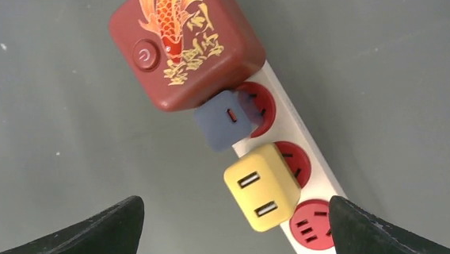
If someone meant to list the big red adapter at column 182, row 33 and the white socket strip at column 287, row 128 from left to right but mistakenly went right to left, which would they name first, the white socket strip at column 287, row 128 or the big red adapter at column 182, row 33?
the white socket strip

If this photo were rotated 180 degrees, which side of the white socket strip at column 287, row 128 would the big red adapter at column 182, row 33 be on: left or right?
right

